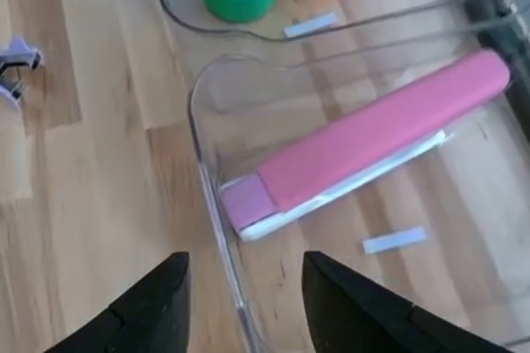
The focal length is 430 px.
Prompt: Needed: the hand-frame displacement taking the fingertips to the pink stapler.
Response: right 8.7 centimeters; up 0.4 centimeters; forward 14.1 centimeters

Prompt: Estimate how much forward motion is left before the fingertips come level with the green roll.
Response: 26.7 centimeters

